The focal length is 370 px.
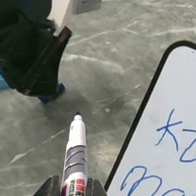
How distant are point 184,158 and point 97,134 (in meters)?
0.164

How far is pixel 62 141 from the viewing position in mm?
505

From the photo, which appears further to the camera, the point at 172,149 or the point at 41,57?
the point at 41,57

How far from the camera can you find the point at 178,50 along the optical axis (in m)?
0.369

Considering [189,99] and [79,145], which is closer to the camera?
[79,145]

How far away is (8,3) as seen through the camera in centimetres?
34.4

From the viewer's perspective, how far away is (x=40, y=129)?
524 mm

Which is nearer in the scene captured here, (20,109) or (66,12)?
(66,12)

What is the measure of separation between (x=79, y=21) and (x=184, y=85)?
0.320 meters

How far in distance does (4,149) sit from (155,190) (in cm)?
23.8

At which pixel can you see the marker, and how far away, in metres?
(73, 166), 0.154 metres

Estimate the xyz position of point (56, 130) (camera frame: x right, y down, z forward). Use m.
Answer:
(-0.059, 0.046, 0.518)

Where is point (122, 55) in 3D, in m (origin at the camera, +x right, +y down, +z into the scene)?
(0.036, -0.064, 0.579)

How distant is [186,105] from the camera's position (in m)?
0.363

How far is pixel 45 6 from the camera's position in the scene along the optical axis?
375 millimetres

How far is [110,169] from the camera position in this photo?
0.468 meters

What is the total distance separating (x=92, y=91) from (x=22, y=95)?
11.0 centimetres

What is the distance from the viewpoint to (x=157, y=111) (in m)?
0.379
